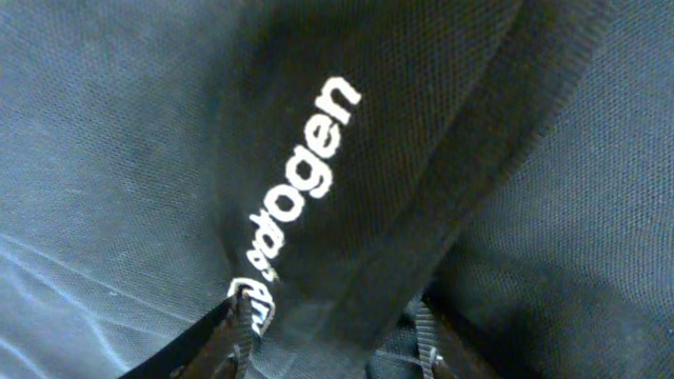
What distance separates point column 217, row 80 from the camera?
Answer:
8.2 cm
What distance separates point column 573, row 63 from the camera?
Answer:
6.2 cm
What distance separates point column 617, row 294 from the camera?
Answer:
8.2 cm
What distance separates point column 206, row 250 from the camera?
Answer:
10.2 cm
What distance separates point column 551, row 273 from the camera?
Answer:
8.3 cm
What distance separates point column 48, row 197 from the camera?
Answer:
10.3 cm
